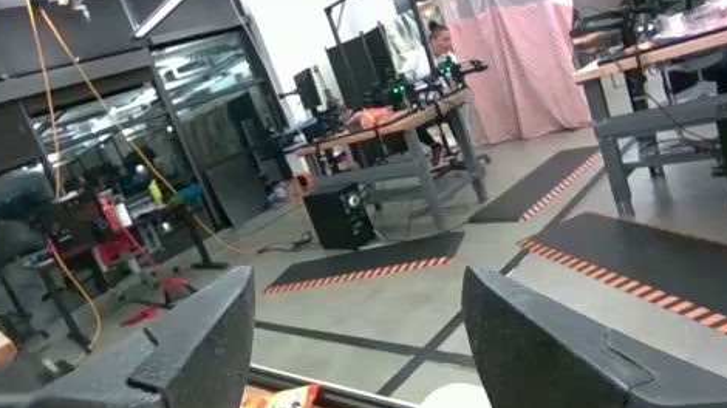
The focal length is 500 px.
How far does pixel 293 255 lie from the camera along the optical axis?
14.411ft

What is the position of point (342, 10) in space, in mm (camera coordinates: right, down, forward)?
(-185, -1652, 4294)

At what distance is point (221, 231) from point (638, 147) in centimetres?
419.8

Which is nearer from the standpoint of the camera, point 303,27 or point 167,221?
point 167,221

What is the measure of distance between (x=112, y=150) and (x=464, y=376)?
14.164 ft

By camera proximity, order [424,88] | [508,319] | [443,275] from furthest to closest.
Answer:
[424,88] → [443,275] → [508,319]

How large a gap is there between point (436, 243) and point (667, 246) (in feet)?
4.61

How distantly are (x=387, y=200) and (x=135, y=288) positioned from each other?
2641 mm

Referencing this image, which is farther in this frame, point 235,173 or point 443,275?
point 235,173

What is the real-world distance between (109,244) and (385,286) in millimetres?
2621

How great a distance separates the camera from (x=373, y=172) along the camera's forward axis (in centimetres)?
389.6

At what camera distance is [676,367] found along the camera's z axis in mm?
65

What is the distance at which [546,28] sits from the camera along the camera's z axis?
188.59 inches

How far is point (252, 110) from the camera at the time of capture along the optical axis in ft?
19.38

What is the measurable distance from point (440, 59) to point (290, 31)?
2.52m

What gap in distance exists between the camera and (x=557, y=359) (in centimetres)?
7.4

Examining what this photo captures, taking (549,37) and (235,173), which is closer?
(549,37)

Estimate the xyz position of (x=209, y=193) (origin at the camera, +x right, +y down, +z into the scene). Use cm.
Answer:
(-173.2, -11.4, 554.2)

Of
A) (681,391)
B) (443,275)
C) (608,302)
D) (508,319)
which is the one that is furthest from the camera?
(443,275)

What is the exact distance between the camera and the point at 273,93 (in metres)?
6.08

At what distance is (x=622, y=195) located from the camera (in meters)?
2.89

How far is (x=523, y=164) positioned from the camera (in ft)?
14.81

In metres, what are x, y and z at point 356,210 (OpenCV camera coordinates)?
(-0.064, 0.054, 3.983)
